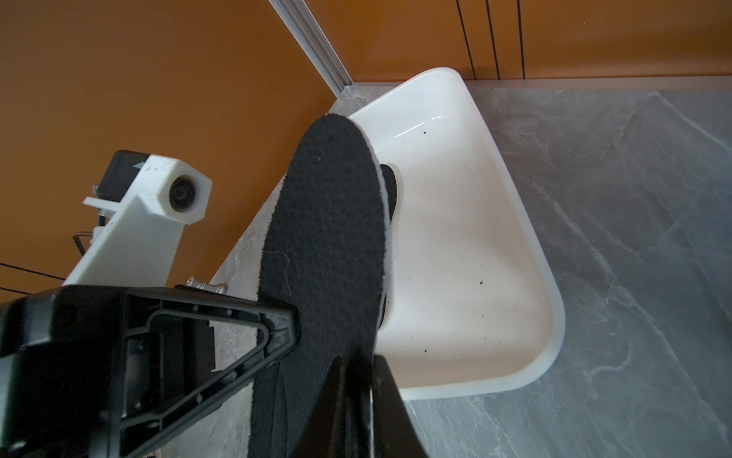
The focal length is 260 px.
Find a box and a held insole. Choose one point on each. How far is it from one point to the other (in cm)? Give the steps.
Box: at (456, 245), depth ≈ 29.6 cm
Held insole: at (324, 237), depth ≈ 11.6 cm
Difference in the image plane ≈ 13.0 cm
Depth difference = 29.6 − 11.6 = 18.0 cm
Total distance = √(difference in the image plane² + depth difference²) = √(13.0² + 18.0²) = 22.2 cm
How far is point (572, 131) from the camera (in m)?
0.286
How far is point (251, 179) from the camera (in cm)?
57.6
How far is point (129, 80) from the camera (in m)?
0.413
